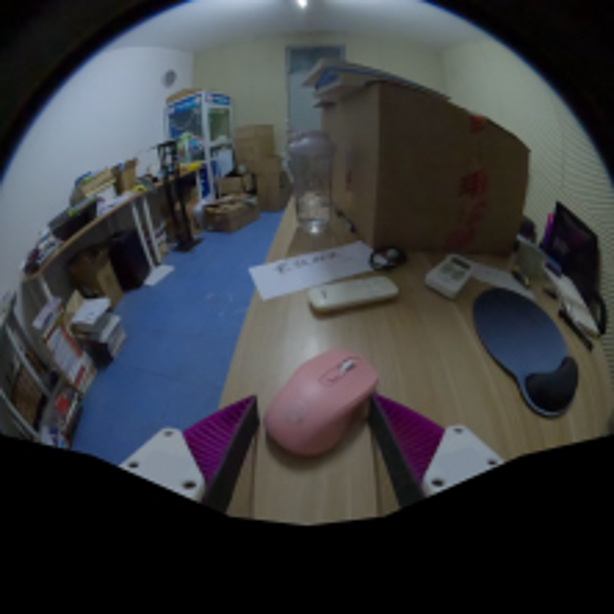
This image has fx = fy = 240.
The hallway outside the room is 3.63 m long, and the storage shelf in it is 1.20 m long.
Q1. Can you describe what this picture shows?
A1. A gripper with purple-lined jaws is around a pink computer mouse on a wooden desk, with a big cardboard box, a clear bottle and a dark mouse pad nearby in a cluttered room with a blue floor.

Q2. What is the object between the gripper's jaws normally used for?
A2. Moving a computer's cursor

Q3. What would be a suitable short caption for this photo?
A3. Gripper reaching for a pink mouse

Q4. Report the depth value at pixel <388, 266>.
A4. 36.8 cm.

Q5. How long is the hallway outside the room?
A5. 3.63 m

